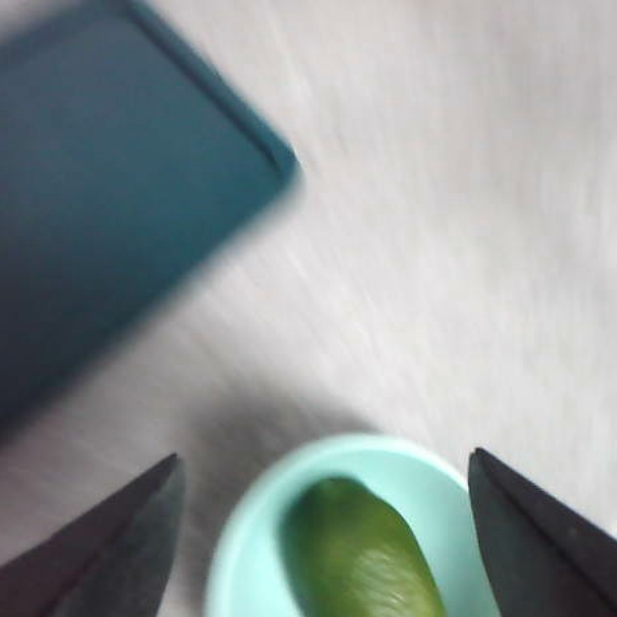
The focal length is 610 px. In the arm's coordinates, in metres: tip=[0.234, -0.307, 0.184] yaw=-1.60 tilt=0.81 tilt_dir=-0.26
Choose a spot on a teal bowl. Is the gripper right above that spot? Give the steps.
Teal bowl: pixel (242, 565)
Where the gripper would land: (251, 538)
Offset right in the image ≈ -0.003 m
Offset up in the image ≈ -0.011 m
Image right, in the arm's axes = (cos(yaw), sin(yaw)) = (cos(-1.60), sin(-1.60)) = (-0.029, -1.000)
Image up, in the arm's axes = (-sin(yaw), cos(yaw)) = (1.000, -0.029)
Move = offset right × image right + offset up × image up = -0.003 × (-0.029, -1.000) + (-0.011) × (1.000, -0.029) = (-0.011, 0.003) m
Goal = tip + move = (0.234, -0.307) + (-0.011, 0.003) = (0.223, -0.304) m
Distance to move = √((-0.011)² + 0.003²) = 0.011 m
Lined up (within 0.02 m)? 0.011 < 0.02, so yes
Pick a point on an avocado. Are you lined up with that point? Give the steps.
Avocado: pixel (364, 570)
Where the gripper would land: (251, 538)
Offset right in the image ≈ 0.038 m
Offset up in the image ≈ -0.014 m
Image right, in the arm's axes = (cos(yaw), sin(yaw)) = (cos(-1.60), sin(-1.60)) = (-0.029, -1.000)
Image up, in the arm's axes = (-sin(yaw), cos(yaw)) = (1.000, -0.029)
Move = offset right × image right + offset up × image up = 0.038 × (-0.029, -1.000) + (-0.014) × (1.000, -0.029) = (-0.015, -0.038) m
Goal = tip + move = (0.234, -0.307) + (-0.015, -0.038) = (0.219, -0.345) m
Distance to move = √((-0.015)² + (-0.038)²) = 0.041 m
Lined up (within 0.02 m)? 0.041 ≥ 0.02, so no
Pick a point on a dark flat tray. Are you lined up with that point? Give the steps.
Dark flat tray: pixel (38, 228)
Where the gripper would land: (251, 538)
Offset right in the image ≈ -0.106 m
Offset up in the image ≈ 0.134 m
Image right, in the arm's axes = (cos(yaw), sin(yaw)) = (cos(-1.60), sin(-1.60)) = (-0.029, -1.000)
Image up, in the arm's axes = (-sin(yaw), cos(yaw)) = (1.000, -0.029)
Move = offset right × image right + offset up × image up = -0.106 × (-0.029, -1.000) + 0.134 × (1.000, -0.029) = (0.137, 0.102) m
Goal = tip + move = (0.234, -0.307) + (0.137, 0.102) = (0.371, -0.205) m
Distance to move = √(0.137² + 0.102²) = 0.171 m
Lined up (within 0.02 m)? 0.171 ≥ 0.02, so no
